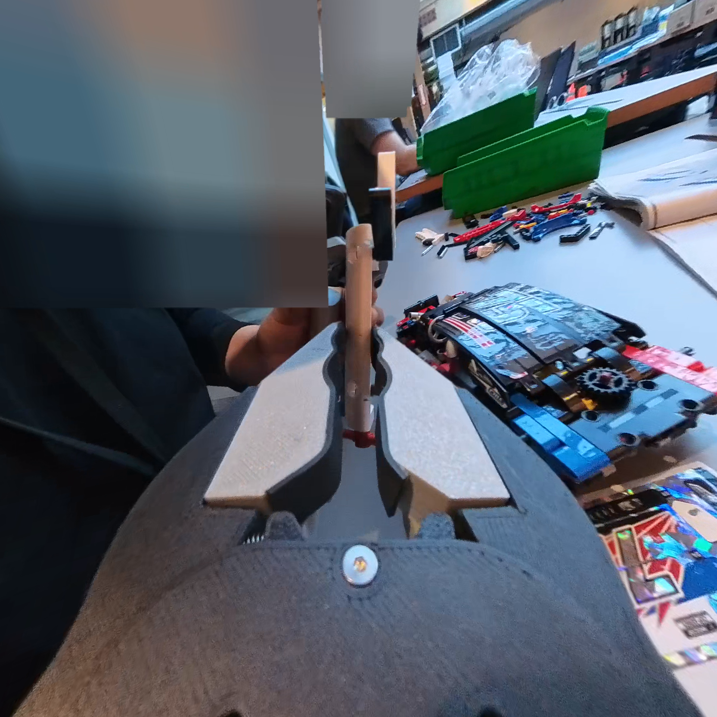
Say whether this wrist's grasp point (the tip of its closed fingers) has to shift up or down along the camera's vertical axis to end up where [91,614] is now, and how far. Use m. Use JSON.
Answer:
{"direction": "down", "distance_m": 0.054}

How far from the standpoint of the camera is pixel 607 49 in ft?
13.82

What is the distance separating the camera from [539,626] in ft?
0.14

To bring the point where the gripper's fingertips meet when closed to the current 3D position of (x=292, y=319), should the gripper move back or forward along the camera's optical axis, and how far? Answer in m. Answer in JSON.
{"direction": "forward", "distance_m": 0.103}

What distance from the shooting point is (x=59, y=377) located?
190 mm

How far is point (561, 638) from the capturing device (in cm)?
4.2

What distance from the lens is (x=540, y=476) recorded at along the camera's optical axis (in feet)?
0.23

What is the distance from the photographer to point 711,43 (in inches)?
83.47

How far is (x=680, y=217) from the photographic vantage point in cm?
32.7

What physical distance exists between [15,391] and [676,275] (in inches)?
19.77

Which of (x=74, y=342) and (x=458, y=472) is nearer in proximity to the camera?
(x=458, y=472)

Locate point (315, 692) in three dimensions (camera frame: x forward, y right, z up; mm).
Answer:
(38, -5, -42)

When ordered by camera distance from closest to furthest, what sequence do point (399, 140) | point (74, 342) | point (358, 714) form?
point (358, 714) → point (74, 342) → point (399, 140)

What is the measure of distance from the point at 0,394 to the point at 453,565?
0.808ft

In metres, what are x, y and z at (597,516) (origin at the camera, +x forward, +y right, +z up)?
(0.149, 0.119, -0.079)

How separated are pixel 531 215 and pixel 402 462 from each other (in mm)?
603

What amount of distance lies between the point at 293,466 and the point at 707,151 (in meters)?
0.76

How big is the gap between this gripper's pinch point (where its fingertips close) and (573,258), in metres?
0.35

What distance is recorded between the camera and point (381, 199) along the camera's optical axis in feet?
0.40

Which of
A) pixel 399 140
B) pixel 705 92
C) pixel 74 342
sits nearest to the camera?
pixel 74 342

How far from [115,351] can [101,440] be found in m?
0.06

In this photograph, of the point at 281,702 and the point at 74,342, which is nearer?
the point at 281,702

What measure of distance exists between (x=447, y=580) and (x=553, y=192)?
2.480 ft

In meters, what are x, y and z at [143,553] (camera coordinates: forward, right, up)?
(0.054, -0.039, -0.035)

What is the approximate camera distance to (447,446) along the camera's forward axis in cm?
7.6

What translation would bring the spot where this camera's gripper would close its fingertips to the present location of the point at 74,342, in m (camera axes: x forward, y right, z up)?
(0.041, -0.183, -0.004)

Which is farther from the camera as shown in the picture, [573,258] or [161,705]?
[573,258]
